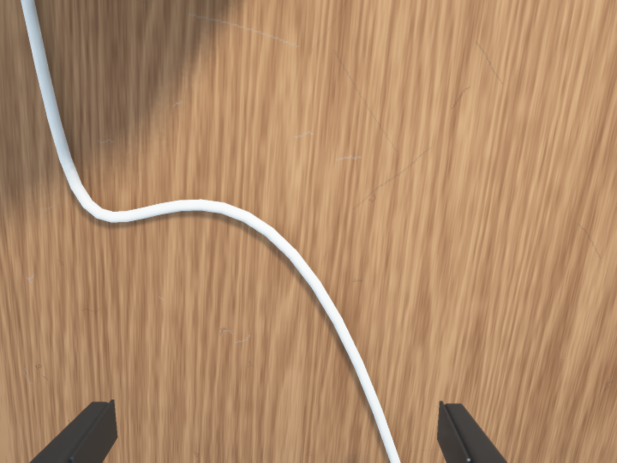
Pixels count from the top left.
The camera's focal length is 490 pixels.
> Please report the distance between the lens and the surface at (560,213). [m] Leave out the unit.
0.185
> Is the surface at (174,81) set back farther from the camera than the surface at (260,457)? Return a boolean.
False
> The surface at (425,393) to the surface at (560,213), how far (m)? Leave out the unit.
0.091
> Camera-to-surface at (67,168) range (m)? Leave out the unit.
0.183
